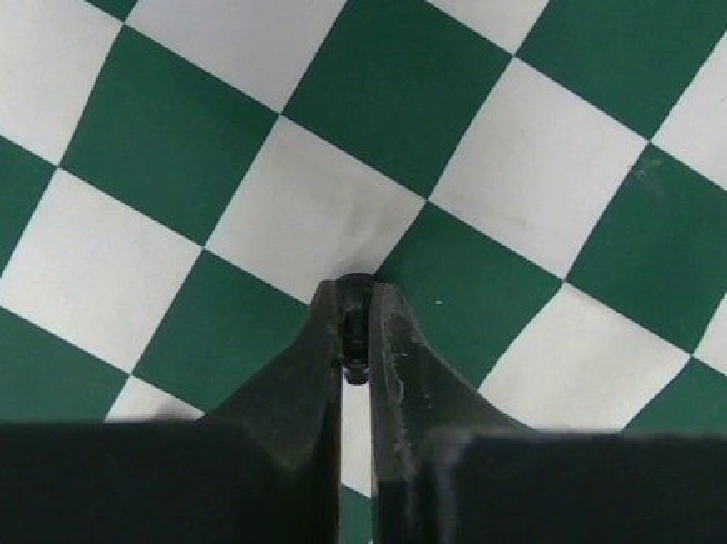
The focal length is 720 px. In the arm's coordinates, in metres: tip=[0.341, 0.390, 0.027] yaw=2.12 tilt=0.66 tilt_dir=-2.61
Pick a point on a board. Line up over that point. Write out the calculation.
Board: pixel (248, 50)
Spot straight below the gripper: (361, 271)
Error right in the image: about -0.024 m
Error up in the image: about 0.051 m
Image right, in the arm's axes = (cos(yaw), sin(yaw)) = (cos(2.12), sin(2.12)) = (-0.522, 0.853)
Image up, in the arm's axes = (-sin(yaw), cos(yaw)) = (-0.853, -0.522)
Move = error right * image right + error up * image up = -0.024 * (-0.522, 0.853) + 0.051 * (-0.853, -0.522) = (-0.031, -0.047) m
Goal = tip + move = (0.341, 0.390) + (-0.031, -0.047) = (0.310, 0.343) m
Distance to move = sqrt((-0.031)^2 + (-0.047)^2) = 0.056 m
Lined up to begin with (within 0.02 m)? 0.056 >= 0.02, so no
